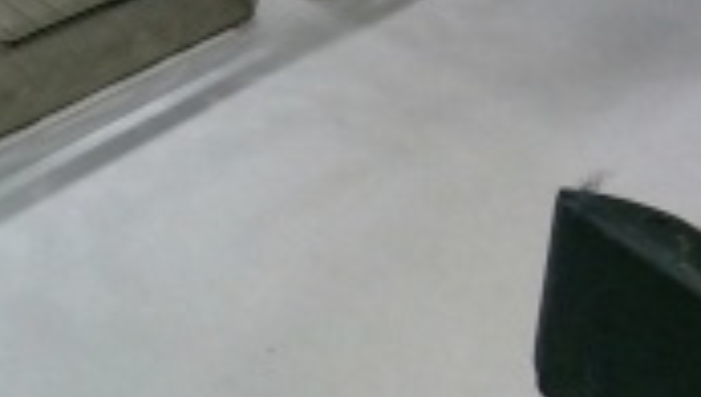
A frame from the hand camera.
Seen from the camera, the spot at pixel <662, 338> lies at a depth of 3.4 inches.
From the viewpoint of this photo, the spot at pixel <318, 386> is 7.8 inches away.
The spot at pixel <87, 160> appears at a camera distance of 9.3 inches.
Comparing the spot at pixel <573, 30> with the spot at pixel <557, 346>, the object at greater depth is the spot at pixel <573, 30>.
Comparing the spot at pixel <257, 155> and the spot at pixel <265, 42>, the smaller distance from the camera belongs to the spot at pixel <257, 155>.
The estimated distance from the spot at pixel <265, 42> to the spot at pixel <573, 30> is 4.7 inches.
